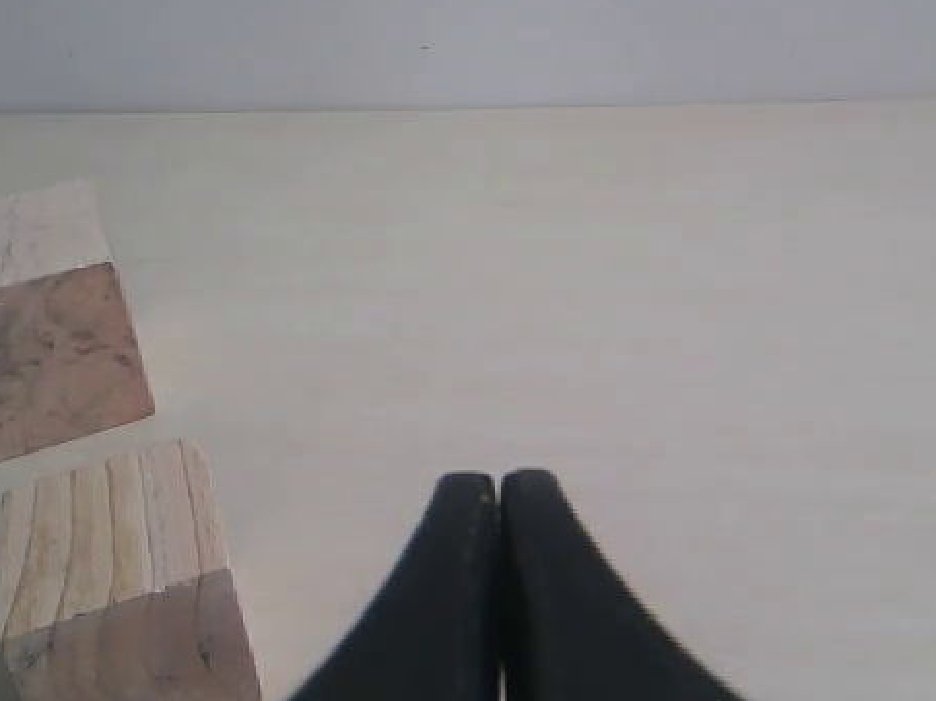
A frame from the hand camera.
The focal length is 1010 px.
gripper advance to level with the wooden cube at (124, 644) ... 12.6 cm
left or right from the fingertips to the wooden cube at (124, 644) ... Left
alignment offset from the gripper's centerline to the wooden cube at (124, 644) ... Left by 9.7 cm, down by 12.0 cm
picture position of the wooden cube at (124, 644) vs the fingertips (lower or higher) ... Lower
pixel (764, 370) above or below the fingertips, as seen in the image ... Above
